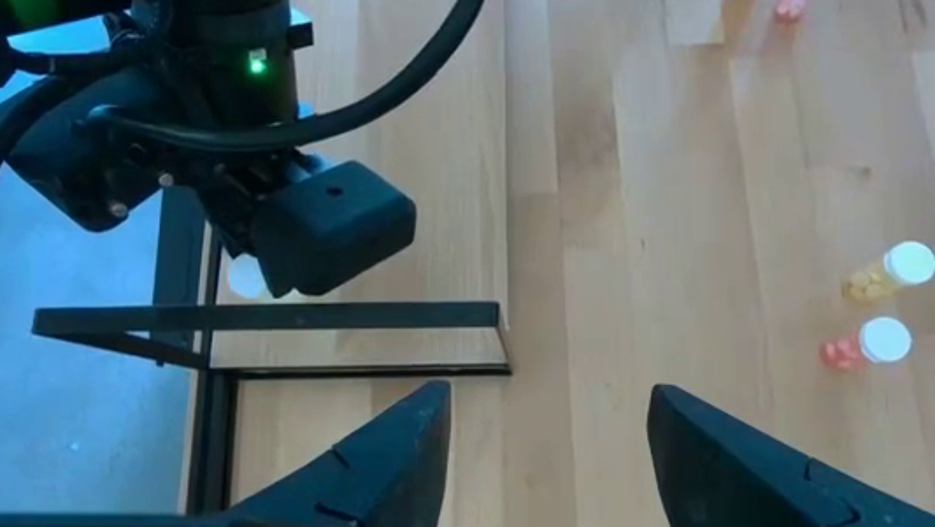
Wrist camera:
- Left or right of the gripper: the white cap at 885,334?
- Right
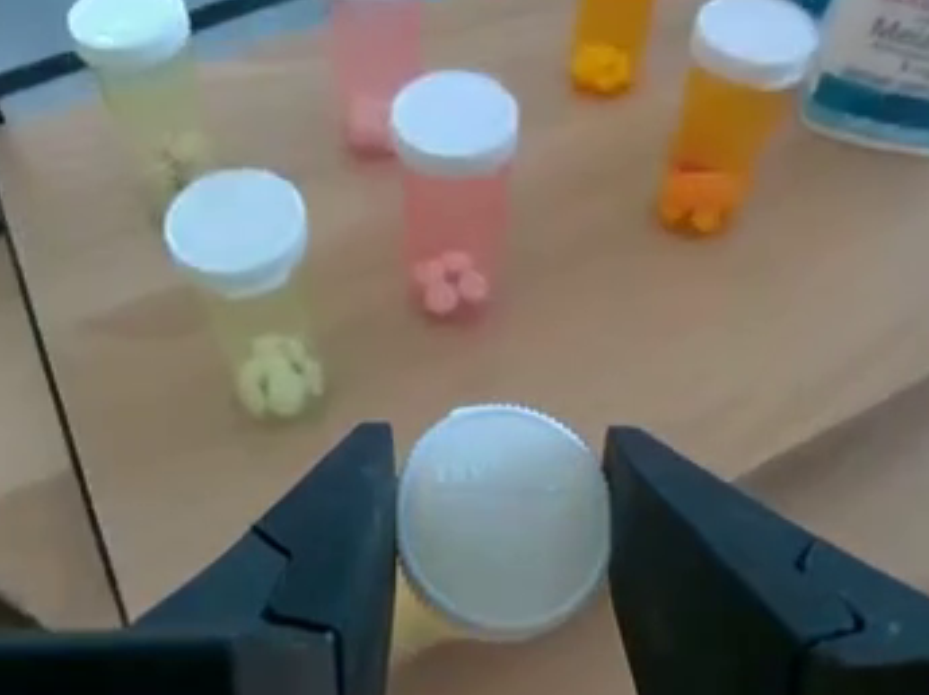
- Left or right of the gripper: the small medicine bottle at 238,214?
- Left
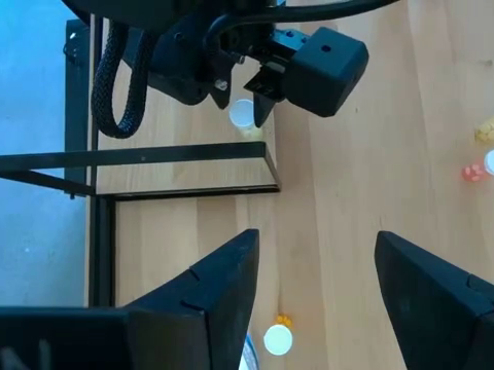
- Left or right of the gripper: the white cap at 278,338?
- Left
